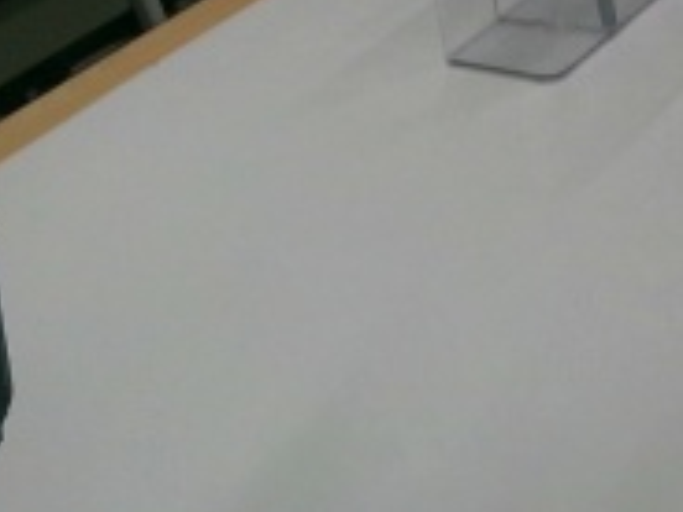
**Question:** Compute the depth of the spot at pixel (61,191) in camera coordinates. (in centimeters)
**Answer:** roughly 36 cm

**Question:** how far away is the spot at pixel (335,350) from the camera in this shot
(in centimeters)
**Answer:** roughly 24 cm

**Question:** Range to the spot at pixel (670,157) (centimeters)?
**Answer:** roughly 28 cm

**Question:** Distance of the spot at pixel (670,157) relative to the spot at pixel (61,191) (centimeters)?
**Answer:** roughly 25 cm

